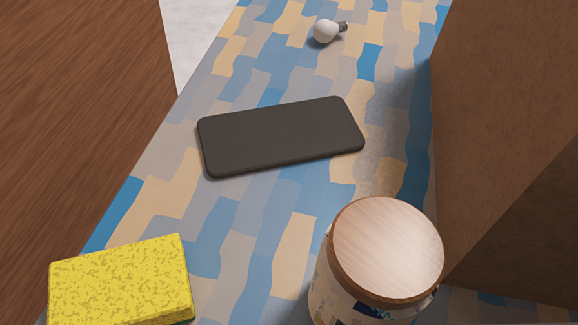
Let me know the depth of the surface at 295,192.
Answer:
38 cm
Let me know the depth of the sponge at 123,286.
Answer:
28 cm
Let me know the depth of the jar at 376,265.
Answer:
23 cm
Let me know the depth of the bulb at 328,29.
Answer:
50 cm
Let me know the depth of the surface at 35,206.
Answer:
65 cm
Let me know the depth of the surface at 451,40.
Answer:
43 cm
